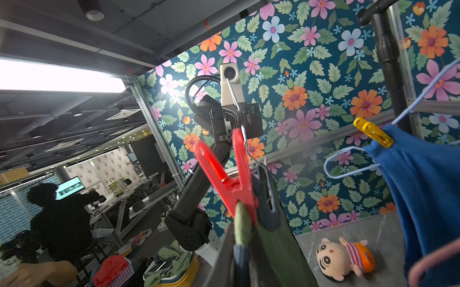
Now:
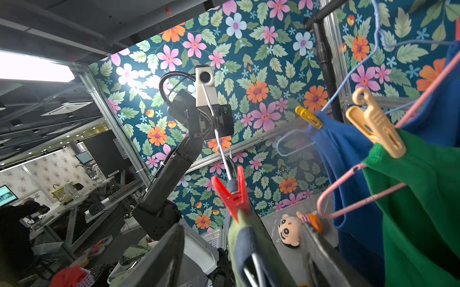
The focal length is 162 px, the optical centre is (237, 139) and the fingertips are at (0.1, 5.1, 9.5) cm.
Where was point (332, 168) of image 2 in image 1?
[405, 198]
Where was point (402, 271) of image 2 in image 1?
out of view
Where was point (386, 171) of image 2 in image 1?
out of view
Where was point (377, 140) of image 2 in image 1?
out of view
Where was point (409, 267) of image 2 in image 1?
out of view
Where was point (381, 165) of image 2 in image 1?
out of view
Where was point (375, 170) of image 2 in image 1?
out of view
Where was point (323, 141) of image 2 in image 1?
[393, 164]
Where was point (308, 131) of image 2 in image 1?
[371, 149]
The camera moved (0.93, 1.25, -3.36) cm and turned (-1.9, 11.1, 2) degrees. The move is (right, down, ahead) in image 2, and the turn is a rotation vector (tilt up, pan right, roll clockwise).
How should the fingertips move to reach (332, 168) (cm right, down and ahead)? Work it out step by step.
In image 1: (405, 198)
Lens distortion: small
With the camera's turn undone = (405, 198) rotated by (1.9, -11.1, -2) degrees = (350, 179)
Parallax in x = 350 - 332 = 18 px
Pixels from centre = 350 - 237 = 113 px
Depth = (focal length × move right - pixels from centre × move ahead) / parallax = (162 × 0.93 - 113 × (-3.36)) / 18 = (150.66 - (-379.68)) / 18 = 530.34 / 18 = 29.5 cm
Right of the camera ≈ 17.3 cm
Down from the camera ≈ 4.8 cm
From the fingertips = (right, down, depth) - fingertips = (17.3, 4.8, 29.5) - (0.1, 5.1, 9.5) = (17.2, -0.3, 20.0) cm
Would closing now pinch that exact spot? no
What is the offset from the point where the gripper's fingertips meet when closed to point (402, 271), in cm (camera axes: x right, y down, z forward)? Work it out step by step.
In image 1: out of view, so can't triangulate
Depth by eye ≈ 21.0 cm
Right of the camera ≈ 21.4 cm
Down from the camera ≈ 16.1 cm
From the fingertips = (right, down, depth) - fingertips = (21.4, 16.1, 21.0) - (0.1, 5.1, 9.5) = (21.3, 11.0, 11.5) cm
Would closing now pinch that exact spot? no
